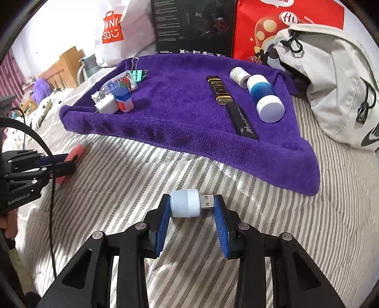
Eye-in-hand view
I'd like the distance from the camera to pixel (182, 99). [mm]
Seen from the camera, pixel (182, 99) lies at a depth of 199 mm.
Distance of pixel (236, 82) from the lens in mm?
The distance from the camera to pixel (236, 82) comes out to 209 mm.
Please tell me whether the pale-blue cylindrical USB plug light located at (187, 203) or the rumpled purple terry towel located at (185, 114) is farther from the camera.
Between the pale-blue cylindrical USB plug light located at (187, 203) and the rumpled purple terry towel located at (185, 114), the one lying at greater depth is the rumpled purple terry towel.
